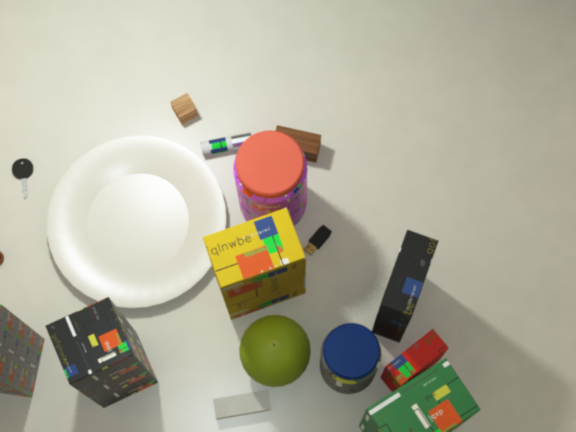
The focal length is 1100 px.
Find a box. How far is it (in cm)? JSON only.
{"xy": [258, 263], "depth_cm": 117.1}
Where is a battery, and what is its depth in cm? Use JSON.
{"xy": [223, 144], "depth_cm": 137.8}
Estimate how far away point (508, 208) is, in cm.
136.7
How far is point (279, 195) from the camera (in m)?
1.23
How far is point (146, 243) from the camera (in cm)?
135.6
